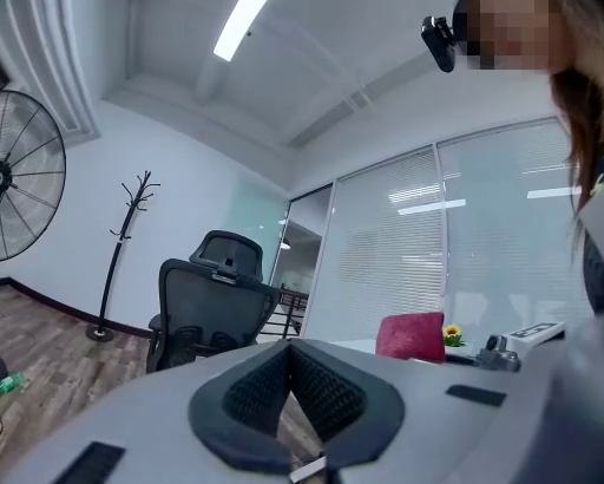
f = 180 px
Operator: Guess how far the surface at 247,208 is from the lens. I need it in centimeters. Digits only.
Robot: 233
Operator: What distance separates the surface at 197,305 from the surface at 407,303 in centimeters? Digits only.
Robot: 124
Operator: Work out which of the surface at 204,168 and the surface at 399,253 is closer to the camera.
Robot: surface at 399,253
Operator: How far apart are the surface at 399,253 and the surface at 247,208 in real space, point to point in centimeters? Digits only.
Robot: 190
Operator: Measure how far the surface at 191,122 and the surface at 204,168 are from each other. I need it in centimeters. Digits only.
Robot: 79
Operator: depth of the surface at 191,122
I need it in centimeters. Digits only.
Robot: 196
